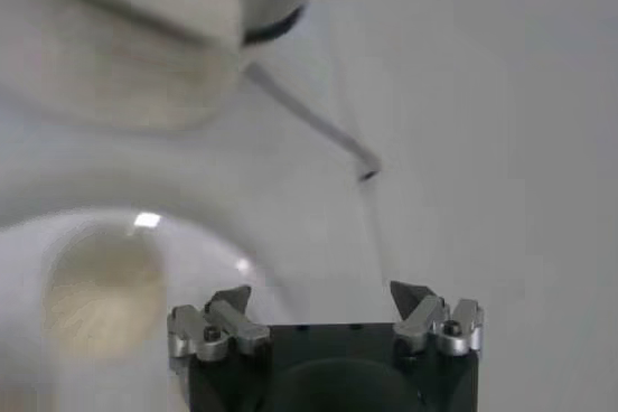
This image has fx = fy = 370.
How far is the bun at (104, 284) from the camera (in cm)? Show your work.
Actual size ~ 10.1 cm
Edge pixels: (104, 225), (104, 358)
Size in pixels = 358 - 225 = 133 px
Depth = focal length * actual size / size in pixels = 370 * 10.1 / 133 = 28.1 cm
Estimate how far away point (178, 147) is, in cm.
39.0
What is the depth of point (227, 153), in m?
0.43
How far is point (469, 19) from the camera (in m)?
0.53
